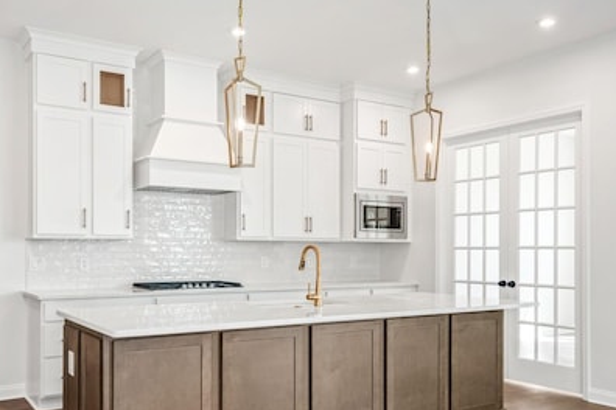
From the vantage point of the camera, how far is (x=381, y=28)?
4.78m

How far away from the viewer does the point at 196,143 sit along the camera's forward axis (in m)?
5.14

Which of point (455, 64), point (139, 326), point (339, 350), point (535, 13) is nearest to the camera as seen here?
point (139, 326)

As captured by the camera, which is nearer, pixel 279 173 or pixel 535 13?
pixel 535 13

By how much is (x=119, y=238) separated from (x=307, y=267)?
2.21 meters

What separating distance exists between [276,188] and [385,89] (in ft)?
5.24

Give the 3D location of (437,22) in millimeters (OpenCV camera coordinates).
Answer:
(937, -1323, 4668)

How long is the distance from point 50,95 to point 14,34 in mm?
558

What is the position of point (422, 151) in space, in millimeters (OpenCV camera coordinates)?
(1210, -562, 6721)

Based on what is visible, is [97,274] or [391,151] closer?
[97,274]

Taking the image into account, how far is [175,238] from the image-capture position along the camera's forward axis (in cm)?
551

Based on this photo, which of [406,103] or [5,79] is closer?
[5,79]

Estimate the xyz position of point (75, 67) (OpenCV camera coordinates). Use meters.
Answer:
(-1.82, -1.08, 4.77)

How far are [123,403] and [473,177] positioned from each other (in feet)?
14.0

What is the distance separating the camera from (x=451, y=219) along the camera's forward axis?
20.3 ft

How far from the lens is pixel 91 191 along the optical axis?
479 cm

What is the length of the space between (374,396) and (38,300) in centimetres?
250

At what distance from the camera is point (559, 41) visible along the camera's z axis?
5110mm

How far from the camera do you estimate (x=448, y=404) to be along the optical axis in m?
3.83

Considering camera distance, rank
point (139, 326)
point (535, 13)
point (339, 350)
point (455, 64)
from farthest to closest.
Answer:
point (455, 64), point (535, 13), point (339, 350), point (139, 326)

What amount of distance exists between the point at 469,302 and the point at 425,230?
2.38 metres

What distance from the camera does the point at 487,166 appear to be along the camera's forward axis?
5839 millimetres

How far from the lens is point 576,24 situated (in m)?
4.75
